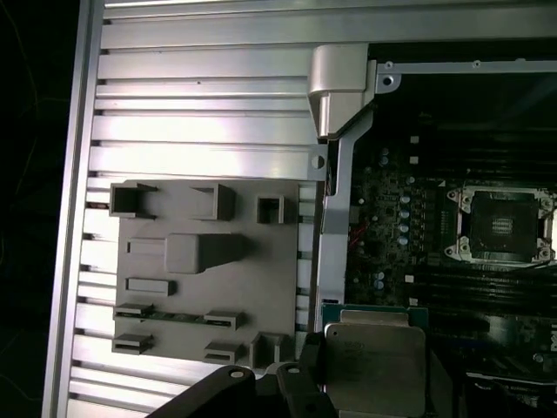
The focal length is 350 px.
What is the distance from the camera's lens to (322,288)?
8.01 inches

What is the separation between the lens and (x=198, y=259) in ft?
0.805

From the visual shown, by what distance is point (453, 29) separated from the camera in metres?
0.337

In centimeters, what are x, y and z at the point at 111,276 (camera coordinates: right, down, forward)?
(-19.2, 7.1, 39.9)

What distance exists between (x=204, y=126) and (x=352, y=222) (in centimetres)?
19.9

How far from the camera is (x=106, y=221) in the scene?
407 mm

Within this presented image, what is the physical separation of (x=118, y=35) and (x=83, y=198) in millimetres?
203

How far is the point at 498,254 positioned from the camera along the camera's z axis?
0.310 meters

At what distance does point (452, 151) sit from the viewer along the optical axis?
31.8 centimetres

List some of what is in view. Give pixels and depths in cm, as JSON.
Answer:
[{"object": "tray", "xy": [208, 261], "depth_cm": 26.5}, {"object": "cpu", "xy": [374, 356], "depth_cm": 12.4}]

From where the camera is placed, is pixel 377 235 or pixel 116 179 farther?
pixel 116 179

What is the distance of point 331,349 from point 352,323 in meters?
0.012

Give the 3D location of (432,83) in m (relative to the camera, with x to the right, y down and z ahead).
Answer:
(0.098, -0.084, 0.217)

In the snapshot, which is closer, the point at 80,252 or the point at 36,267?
the point at 80,252

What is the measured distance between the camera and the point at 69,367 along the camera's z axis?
1.315 ft

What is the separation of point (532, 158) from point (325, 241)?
0.777 feet

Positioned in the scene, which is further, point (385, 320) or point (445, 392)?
point (385, 320)

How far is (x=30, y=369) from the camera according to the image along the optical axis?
4.313ft
